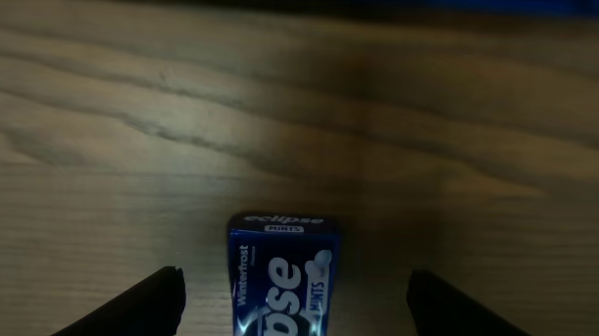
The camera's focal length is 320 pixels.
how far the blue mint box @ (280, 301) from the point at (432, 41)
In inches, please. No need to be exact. 5in
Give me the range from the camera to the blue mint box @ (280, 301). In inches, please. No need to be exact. 5in
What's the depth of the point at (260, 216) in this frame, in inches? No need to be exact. 6in
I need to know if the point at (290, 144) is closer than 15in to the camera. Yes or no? yes
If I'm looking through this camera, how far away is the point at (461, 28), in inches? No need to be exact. 6in
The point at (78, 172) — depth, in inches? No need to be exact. 6in
